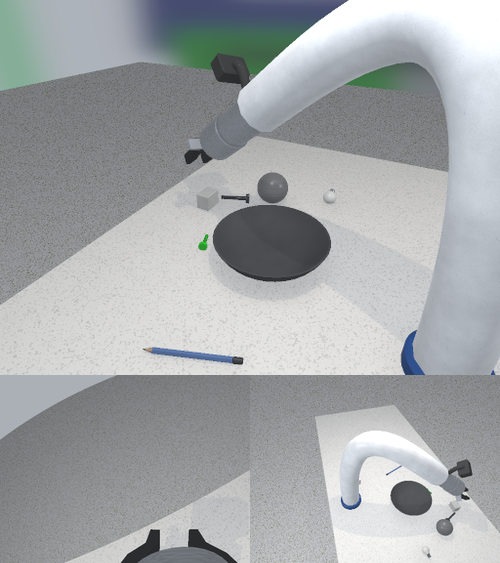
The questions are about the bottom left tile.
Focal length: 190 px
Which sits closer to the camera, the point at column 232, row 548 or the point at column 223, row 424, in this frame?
the point at column 232, row 548
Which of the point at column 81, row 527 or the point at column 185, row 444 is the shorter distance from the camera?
the point at column 81, row 527
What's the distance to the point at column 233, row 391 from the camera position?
about 1.85 m
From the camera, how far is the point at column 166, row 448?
about 1.49 m
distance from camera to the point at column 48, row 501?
about 1.57 m
